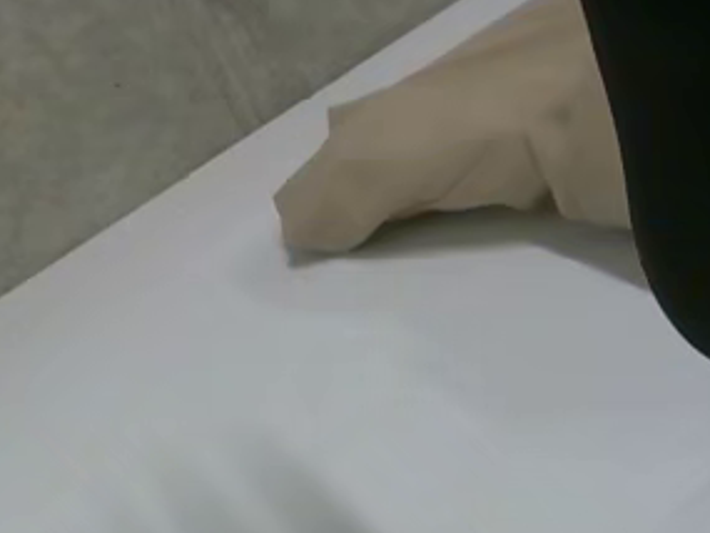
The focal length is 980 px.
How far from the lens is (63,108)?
0.693m

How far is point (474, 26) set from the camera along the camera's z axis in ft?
2.474

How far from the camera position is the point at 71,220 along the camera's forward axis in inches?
28.05

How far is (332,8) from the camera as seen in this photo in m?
0.768

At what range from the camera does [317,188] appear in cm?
49.3

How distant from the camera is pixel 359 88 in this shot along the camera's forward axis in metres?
0.743

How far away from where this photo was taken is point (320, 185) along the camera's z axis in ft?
1.612

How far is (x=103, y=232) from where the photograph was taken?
0.722 m

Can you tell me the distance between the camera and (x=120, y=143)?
0.717m
